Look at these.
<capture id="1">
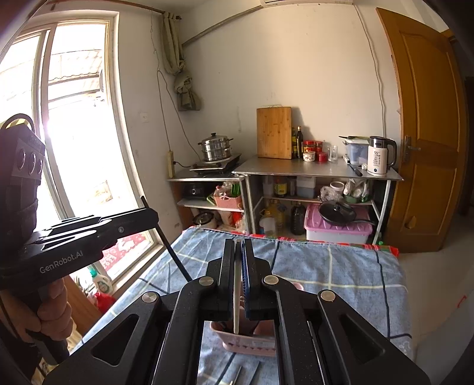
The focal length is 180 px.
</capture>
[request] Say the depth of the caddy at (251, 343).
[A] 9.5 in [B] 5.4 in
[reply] [A] 9.5 in
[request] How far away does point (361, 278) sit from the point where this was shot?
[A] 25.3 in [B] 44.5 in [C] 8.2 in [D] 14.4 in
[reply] [D] 14.4 in
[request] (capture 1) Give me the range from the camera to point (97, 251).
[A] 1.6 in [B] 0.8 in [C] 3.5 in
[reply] [C] 3.5 in
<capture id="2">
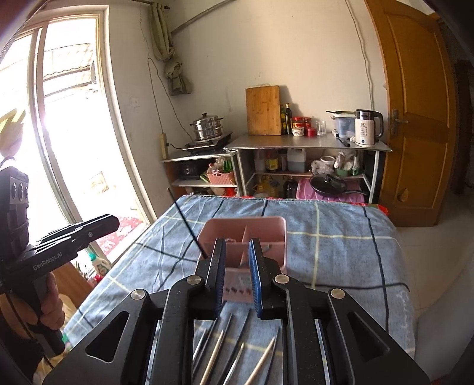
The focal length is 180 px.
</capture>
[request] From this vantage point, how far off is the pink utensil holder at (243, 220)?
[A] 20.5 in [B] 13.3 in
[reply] [B] 13.3 in
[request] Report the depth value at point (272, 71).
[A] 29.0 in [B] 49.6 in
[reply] [B] 49.6 in
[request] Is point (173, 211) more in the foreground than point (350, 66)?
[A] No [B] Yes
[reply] [B] Yes
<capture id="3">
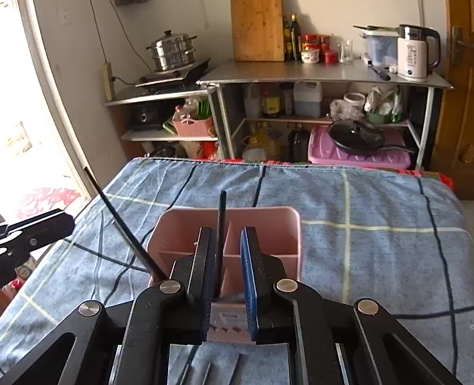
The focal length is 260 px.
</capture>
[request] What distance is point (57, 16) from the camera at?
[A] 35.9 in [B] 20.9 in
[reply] [A] 35.9 in
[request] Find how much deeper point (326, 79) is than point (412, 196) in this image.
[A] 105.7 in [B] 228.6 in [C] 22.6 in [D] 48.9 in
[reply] [C] 22.6 in
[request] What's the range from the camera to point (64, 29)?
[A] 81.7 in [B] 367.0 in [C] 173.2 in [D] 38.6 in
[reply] [D] 38.6 in
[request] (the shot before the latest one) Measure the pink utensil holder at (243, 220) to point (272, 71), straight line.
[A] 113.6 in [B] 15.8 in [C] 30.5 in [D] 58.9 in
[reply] [D] 58.9 in
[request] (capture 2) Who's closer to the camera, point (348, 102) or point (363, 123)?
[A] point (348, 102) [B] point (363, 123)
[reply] [B] point (363, 123)
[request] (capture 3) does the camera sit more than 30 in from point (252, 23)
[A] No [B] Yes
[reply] [B] Yes
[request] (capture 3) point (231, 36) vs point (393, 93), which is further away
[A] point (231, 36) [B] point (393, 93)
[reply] [A] point (231, 36)
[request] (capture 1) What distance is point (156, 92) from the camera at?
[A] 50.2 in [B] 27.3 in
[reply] [A] 50.2 in
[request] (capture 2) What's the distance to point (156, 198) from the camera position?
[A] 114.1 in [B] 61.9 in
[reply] [B] 61.9 in
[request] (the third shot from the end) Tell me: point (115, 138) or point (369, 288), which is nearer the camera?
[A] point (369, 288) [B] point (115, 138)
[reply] [A] point (369, 288)
